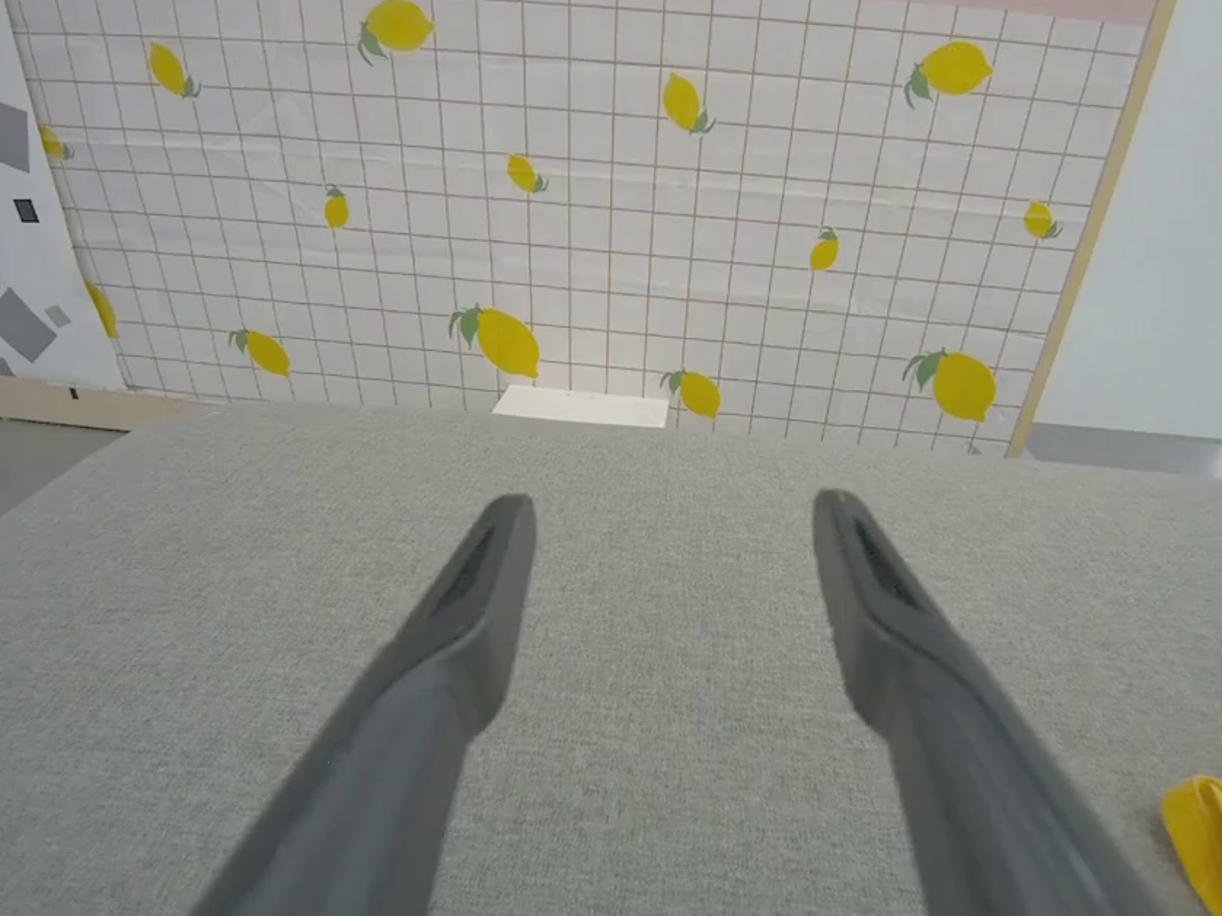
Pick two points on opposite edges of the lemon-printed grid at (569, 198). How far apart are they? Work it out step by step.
Actual size ≈ 122.7 cm
Opposite edges: (60, 161), (1077, 236)
Size in pixels = √((1077 - 60)² + (236 - 161)²) = 1020 px
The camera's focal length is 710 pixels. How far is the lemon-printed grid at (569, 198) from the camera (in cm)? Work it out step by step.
Distance = focal length · actual size / size in pixels = 710 · 122.7 / 1020 = 85.4 cm
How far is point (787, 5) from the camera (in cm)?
71.5
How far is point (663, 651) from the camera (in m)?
0.260
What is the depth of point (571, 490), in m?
0.355
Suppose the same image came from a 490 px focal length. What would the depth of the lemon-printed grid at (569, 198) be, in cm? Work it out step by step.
Distance = focal length · actual size / size in pixels = 490 · 122.7 / 1020 = 58.9 cm
